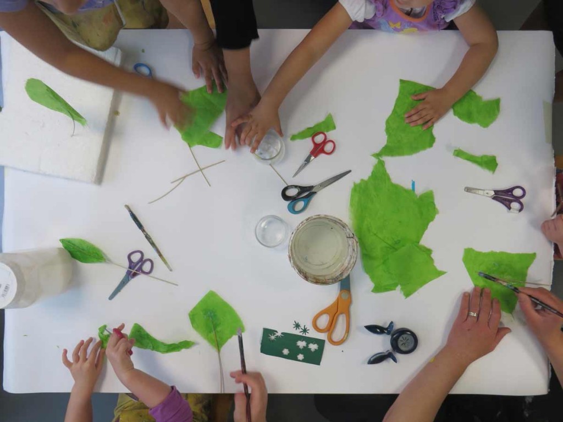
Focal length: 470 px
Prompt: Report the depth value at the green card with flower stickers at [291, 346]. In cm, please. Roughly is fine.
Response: 105 cm

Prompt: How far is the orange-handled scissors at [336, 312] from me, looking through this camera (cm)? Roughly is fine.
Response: 104 cm

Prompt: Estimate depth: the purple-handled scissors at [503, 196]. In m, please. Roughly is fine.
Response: 1.06 m

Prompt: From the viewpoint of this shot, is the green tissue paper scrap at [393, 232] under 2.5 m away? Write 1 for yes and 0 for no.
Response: 1

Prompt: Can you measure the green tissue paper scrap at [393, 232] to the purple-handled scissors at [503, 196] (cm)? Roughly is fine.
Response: 26 cm

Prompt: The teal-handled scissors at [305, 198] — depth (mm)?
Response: 1061 mm

